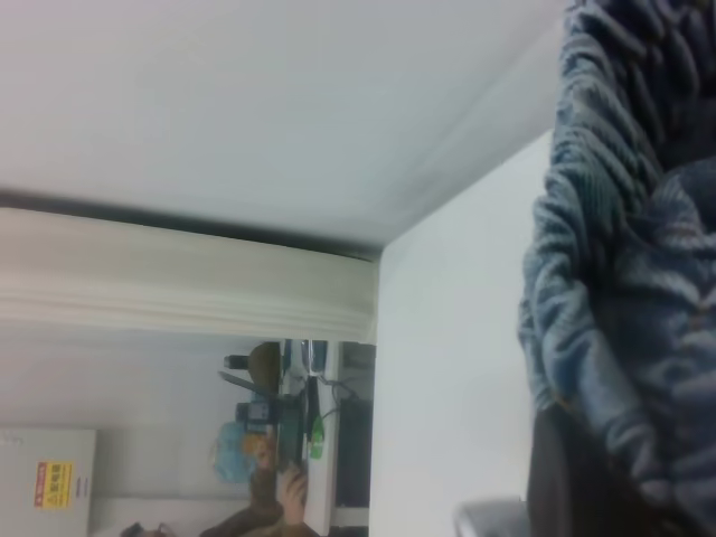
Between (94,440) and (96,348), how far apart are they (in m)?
0.35

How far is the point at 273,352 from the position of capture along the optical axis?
9.107ft

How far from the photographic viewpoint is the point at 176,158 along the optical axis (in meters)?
0.81

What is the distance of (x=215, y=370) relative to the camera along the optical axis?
2816 mm

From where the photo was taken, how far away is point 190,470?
2.73 metres

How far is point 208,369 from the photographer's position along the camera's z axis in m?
2.81

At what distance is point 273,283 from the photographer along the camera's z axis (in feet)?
3.36

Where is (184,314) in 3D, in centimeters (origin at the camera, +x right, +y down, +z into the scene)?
(-24.0, 5.8, 97.2)

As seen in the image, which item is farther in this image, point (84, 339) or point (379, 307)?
point (84, 339)

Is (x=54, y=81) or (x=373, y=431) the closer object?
(x=54, y=81)

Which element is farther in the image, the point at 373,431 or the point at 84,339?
the point at 84,339

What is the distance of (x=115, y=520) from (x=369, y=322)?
1.97 meters

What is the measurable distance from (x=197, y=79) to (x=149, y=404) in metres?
2.30

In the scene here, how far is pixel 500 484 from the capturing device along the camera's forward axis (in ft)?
1.98

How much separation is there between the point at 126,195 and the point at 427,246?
42.2 centimetres

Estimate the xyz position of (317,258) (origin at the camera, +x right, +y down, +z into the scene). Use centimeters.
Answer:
(-5.6, -2.5, 108.1)

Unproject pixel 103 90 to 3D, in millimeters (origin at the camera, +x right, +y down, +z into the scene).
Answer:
(-237, -175, 653)

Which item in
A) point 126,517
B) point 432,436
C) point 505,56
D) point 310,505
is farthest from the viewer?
point 126,517

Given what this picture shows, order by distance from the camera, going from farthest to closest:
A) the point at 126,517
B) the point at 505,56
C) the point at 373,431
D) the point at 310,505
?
1. the point at 126,517
2. the point at 310,505
3. the point at 373,431
4. the point at 505,56

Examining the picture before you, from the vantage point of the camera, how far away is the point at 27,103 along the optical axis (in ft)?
2.25

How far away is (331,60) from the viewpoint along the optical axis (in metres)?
0.59

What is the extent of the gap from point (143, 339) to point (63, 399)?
365mm

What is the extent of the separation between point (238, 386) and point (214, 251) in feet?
6.38
